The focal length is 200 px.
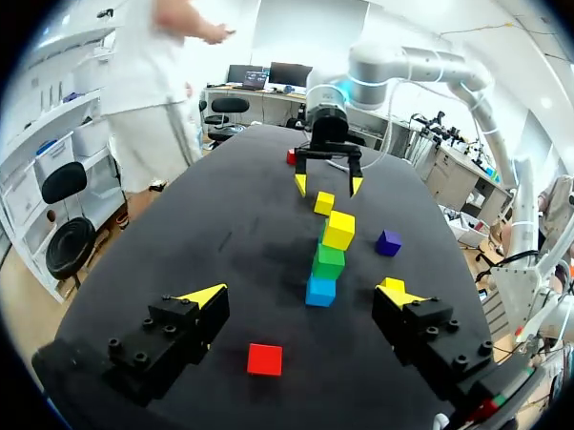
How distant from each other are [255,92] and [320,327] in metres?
2.656

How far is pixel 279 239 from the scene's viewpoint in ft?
1.022

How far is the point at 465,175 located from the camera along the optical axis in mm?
1374

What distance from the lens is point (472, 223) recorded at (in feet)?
5.061

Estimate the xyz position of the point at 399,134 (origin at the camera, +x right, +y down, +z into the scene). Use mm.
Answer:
(1595, -1164, 2402)

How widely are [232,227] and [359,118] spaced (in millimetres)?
2827

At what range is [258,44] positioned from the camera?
95.81 inches

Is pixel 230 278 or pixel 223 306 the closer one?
pixel 223 306

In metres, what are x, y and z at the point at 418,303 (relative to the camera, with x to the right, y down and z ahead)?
(0.056, 0.039, 0.068)

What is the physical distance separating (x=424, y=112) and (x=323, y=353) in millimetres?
3325

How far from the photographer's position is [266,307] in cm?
22.4

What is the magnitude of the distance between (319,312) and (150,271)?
236 mm

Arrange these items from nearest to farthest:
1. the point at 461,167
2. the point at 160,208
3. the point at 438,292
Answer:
1. the point at 438,292
2. the point at 160,208
3. the point at 461,167

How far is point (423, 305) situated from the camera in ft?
0.213

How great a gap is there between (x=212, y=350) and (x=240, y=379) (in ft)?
0.147

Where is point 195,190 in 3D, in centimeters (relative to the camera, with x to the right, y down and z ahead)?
(-18.7, -5.0, 38.0)

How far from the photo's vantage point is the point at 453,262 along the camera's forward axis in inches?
12.20

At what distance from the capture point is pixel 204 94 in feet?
7.696

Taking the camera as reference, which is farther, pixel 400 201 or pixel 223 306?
pixel 400 201

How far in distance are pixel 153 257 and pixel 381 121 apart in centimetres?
301.5

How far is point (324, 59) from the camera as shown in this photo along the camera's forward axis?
2355 mm

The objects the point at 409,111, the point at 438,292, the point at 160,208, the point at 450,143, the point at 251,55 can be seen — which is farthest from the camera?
the point at 251,55
